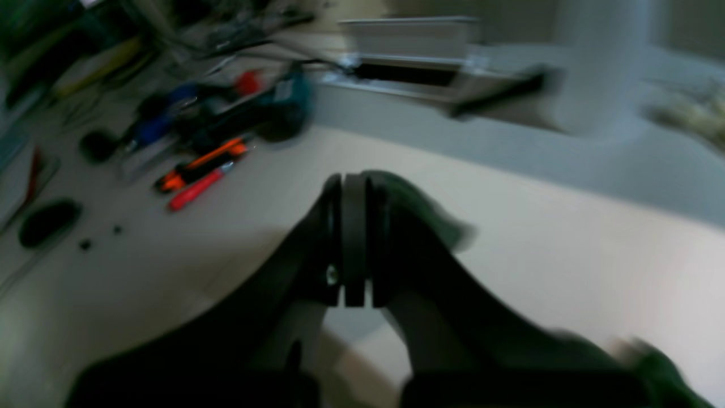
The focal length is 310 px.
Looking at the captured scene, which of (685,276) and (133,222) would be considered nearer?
(685,276)

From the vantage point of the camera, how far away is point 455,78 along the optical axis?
1.330 feet

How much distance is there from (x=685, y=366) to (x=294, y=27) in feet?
2.414

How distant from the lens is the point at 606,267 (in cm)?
23.3

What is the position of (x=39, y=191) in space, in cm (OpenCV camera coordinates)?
(-60.5, -2.5, 57.1)

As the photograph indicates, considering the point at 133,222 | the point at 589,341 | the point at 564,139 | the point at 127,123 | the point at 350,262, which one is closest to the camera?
the point at 350,262

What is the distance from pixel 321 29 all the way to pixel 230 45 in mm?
221

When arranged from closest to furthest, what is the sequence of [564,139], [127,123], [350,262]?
[350,262] < [564,139] < [127,123]

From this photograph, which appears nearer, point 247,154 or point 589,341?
point 589,341

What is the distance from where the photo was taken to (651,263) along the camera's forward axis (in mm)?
226

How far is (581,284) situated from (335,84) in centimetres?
40.9

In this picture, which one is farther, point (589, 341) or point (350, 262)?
point (589, 341)

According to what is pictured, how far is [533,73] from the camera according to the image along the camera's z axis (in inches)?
13.51

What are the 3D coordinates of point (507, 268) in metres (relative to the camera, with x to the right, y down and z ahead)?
(0.118, 0.052, 0.255)

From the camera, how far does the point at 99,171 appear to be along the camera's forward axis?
1.786 feet

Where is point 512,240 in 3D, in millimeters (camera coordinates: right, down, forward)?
(128, 31, 266)

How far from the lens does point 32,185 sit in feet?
1.949

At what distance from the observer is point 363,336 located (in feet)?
0.843

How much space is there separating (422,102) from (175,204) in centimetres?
35.4

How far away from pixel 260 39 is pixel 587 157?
643mm

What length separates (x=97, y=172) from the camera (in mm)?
545

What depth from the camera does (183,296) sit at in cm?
33.7

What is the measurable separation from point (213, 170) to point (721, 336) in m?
0.516
